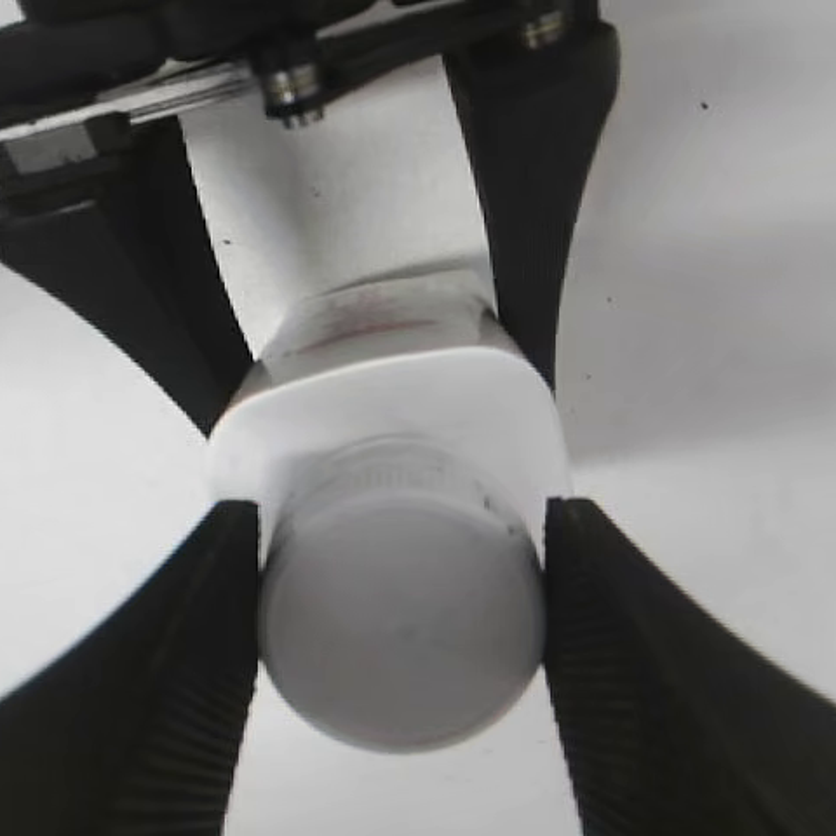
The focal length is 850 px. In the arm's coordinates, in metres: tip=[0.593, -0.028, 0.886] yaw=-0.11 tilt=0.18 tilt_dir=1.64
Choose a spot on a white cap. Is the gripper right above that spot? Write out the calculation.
White cap: at (401, 633)
Spot straight below the gripper: (405, 565)
Offset right in the picture ≈ -0.001 m
Offset up in the picture ≈ -0.003 m
Picture right, in the arm's axes = (cos(yaw), sin(yaw)) = (cos(-0.11), sin(-0.11)) = (0.994, -0.110)
Picture up, in the arm's axes = (-sin(yaw), cos(yaw)) = (0.110, 0.994)
Move = offset right × picture right + offset up × picture up = -0.001 × (0.994, -0.110) + (-0.003) × (0.110, 0.994) = (-0.001, -0.003) m
Target = tip + move = (0.593, -0.028) + (-0.001, -0.003) = (0.592, -0.031) m
Length of the move = √((-0.001)² + (-0.003)²) = 0.003 m
Lined up (within 0.02 m)? 0.003 < 0.02, so yes
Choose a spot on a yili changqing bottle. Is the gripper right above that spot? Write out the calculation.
Yili changqing bottle: at (394, 406)
Spot straight below the gripper: (405, 565)
Offset right in the picture ≈ -0.002 m
Offset up in the picture ≈ 0.020 m
Picture right, in the arm's axes = (cos(yaw), sin(yaw)) = (cos(-0.11), sin(-0.11)) = (0.994, -0.110)
Picture up, in the arm's axes = (-sin(yaw), cos(yaw)) = (0.110, 0.994)
Move = offset right × picture right + offset up × picture up = -0.002 × (0.994, -0.110) + 0.020 × (0.110, 0.994) = (0.000, 0.020) m
Target = tip + move = (0.593, -0.028) + (0.000, 0.020) = (0.593, -0.008) m
Length of the move = √(0.000² + 0.020²) = 0.02000 m
Lined up (within 0.02 m)? 0.02000 ≥ 0.02, so no
